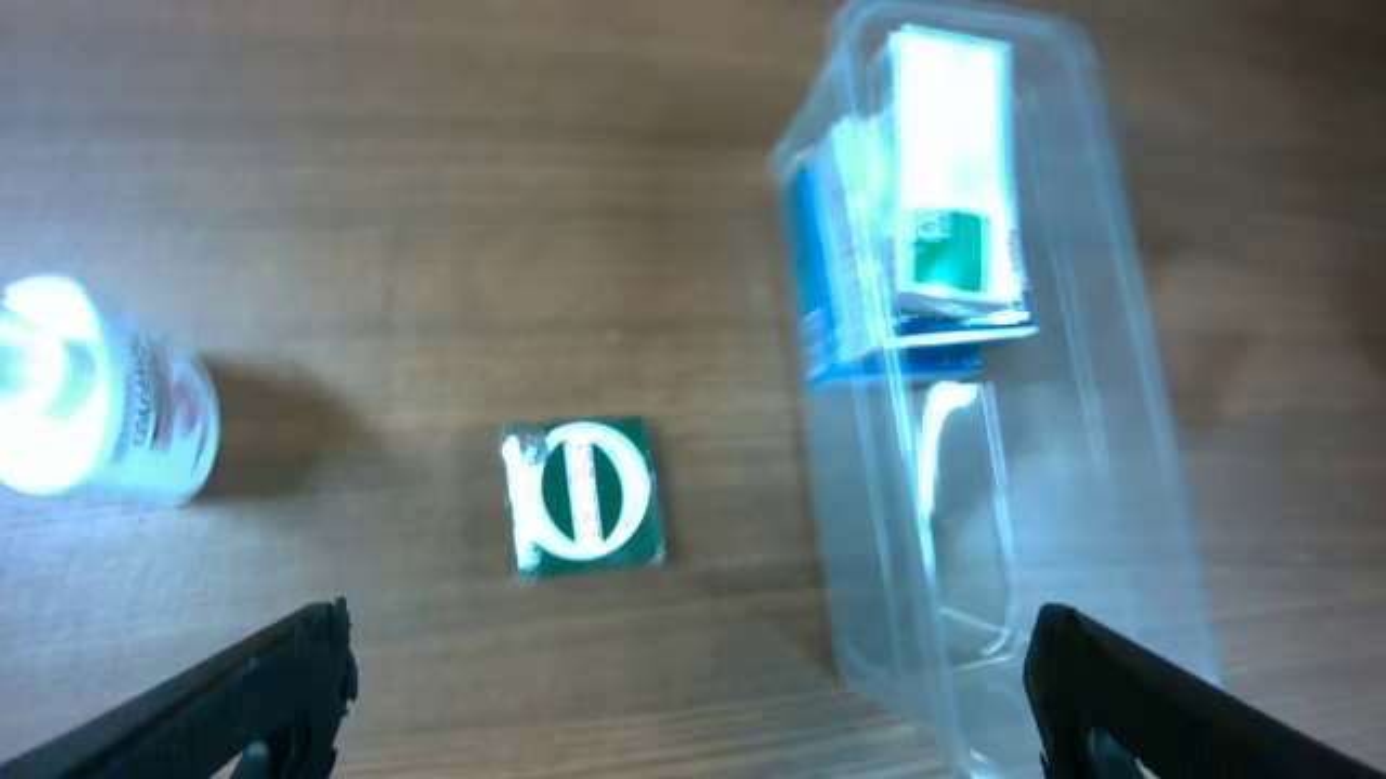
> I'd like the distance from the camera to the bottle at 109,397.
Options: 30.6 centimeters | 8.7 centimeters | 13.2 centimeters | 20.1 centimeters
20.1 centimeters
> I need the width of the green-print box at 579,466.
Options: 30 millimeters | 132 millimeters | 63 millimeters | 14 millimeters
63 millimeters
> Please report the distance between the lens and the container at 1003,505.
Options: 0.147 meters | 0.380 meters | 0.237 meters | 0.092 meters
0.380 meters
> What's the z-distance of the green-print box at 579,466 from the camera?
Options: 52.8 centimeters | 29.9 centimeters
29.9 centimeters
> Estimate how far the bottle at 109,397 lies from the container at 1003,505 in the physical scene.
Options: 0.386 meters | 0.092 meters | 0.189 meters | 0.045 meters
0.386 meters
